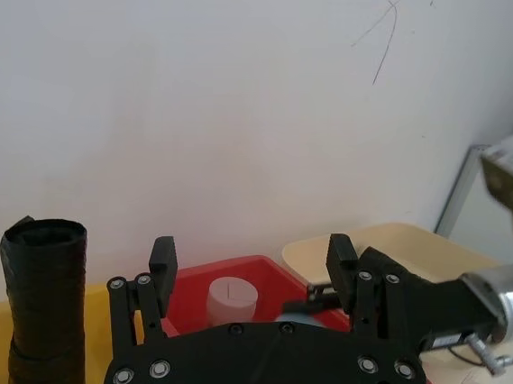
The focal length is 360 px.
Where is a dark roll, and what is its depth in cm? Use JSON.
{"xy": [41, 251], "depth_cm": 21.6}
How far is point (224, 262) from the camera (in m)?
0.474
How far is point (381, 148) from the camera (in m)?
0.617
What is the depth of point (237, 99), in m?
0.410
